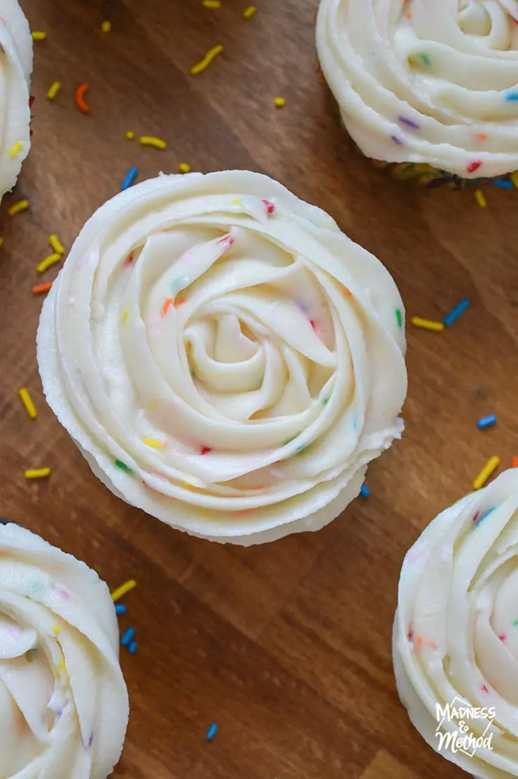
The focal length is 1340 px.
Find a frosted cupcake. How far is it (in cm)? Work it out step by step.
Position in the image: (225, 354)
Endpoints: (96, 214), (352, 497)
Size in pixels = sqrt((352 - 96)^2 + (497 - 214)^2) = 382 px
Physical size: about 7.2 cm
Depth = focal length * physical size / size in pixels = 1340 * 7.2 / 382 = 25.3 cm
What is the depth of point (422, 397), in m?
0.284
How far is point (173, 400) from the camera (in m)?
0.249
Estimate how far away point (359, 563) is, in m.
0.280
